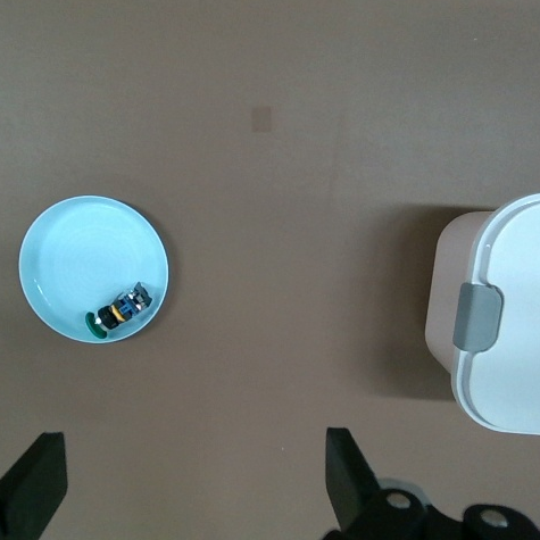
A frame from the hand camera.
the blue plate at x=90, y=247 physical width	185 mm
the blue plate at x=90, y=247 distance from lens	554 mm
